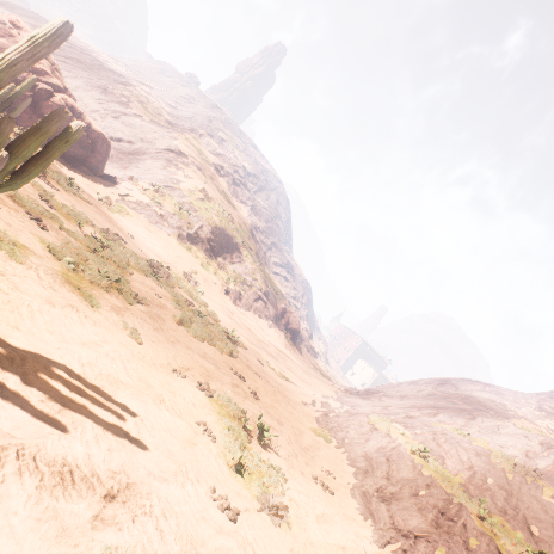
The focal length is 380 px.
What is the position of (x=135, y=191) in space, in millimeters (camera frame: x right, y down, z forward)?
(-10797, -6682, 30909)

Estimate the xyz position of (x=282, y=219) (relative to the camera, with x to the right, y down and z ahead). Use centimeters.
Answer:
(143, -1205, 7890)

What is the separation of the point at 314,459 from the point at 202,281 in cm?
1813

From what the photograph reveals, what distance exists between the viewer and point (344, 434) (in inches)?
667

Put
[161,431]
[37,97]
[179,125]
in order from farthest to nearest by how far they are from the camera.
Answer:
[179,125]
[37,97]
[161,431]

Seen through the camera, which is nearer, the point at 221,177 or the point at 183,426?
the point at 183,426

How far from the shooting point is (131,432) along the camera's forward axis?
6.60 meters

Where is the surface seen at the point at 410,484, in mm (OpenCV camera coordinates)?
(4702, 7240, 13145)

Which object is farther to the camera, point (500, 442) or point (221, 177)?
point (221, 177)

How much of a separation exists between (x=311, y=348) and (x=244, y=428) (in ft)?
170

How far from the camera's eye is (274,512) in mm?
7585

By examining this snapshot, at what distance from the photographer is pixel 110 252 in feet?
51.3

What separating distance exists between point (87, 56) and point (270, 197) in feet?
121

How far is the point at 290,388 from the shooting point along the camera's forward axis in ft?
70.1

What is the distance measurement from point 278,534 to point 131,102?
6087cm

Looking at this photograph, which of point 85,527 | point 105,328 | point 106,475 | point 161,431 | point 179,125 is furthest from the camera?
point 179,125

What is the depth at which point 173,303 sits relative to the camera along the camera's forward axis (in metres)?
16.8

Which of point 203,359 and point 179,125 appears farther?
point 179,125

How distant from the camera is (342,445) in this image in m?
15.7

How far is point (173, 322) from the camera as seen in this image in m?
14.5

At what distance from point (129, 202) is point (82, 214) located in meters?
12.1

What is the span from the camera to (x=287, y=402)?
709 inches

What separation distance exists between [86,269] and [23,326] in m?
5.02
